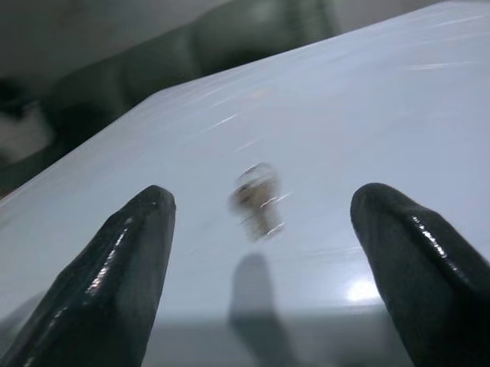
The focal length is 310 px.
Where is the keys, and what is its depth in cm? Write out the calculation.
Position in the image: (258, 199)
Edges: (239, 215), (279, 190)
Span in pixels = √((279 - 239)² + (215 - 190)²) = 47 px
Actual span ≈ 3.0 cm
Distance = focal length · actual span / span in pixels = 310 · 3.0 / 47 = 19.8 cm
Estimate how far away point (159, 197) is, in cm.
9.1
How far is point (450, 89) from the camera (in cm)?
26.0
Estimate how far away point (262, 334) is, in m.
0.12
